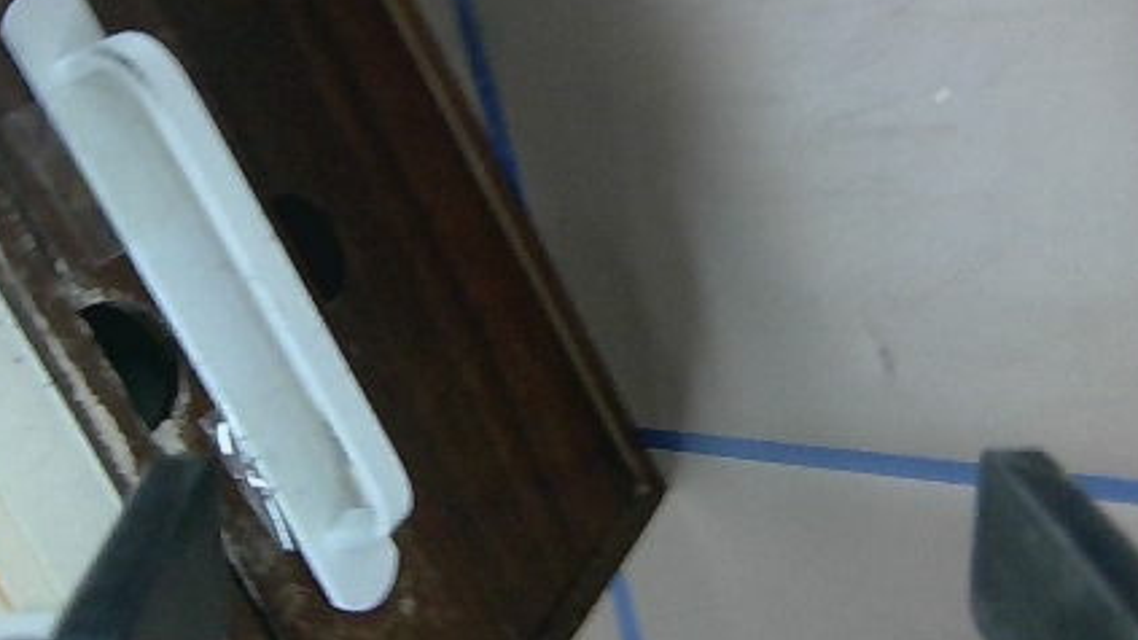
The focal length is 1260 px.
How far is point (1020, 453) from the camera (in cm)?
13.2
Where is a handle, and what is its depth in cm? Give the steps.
Pixel: (135, 125)
Endpoints: (167, 318), (283, 250)
Apparent size = √((283 - 167)² + (318 - 250)²) = 134 px
True size ≈ 3.9 cm
Depth = focal length × true size / apparent size = 1260 × 3.9 / 134 = 36.7 cm
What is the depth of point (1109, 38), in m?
0.37
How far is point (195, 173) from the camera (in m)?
0.34
